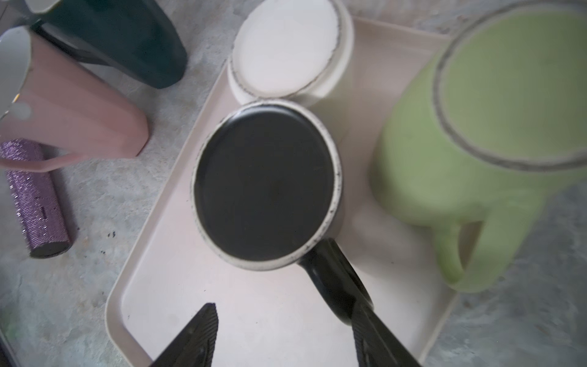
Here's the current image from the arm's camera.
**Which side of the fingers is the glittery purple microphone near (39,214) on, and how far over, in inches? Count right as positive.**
-12.2

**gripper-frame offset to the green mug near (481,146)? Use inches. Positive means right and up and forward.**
(2.7, 2.8, 0.2)

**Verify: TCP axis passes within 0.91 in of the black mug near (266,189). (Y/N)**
N

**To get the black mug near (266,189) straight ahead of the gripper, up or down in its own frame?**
up

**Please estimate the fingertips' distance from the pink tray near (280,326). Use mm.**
103

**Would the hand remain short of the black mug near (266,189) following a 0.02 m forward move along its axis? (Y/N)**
Y

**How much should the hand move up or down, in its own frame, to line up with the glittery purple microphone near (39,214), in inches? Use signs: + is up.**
-1.9

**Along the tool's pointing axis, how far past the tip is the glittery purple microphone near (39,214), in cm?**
17.0

